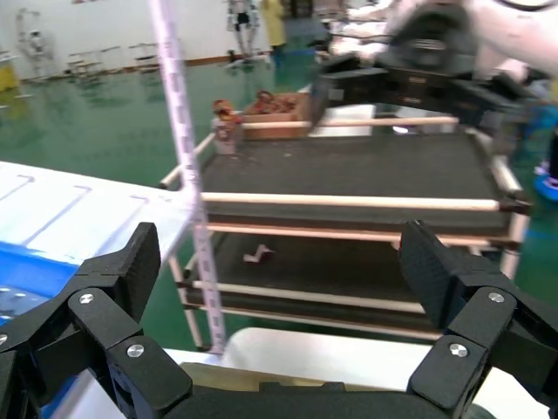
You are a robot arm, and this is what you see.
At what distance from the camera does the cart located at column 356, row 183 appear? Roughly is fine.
128 cm
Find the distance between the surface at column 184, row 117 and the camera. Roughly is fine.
58 cm
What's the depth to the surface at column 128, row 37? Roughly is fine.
581 cm
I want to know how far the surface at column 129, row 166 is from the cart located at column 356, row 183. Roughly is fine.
303 cm
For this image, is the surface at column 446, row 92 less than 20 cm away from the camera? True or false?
false
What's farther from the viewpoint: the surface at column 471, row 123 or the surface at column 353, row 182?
the surface at column 353, row 182
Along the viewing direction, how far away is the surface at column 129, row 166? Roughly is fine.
372 cm
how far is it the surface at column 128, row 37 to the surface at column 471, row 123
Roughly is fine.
662 cm
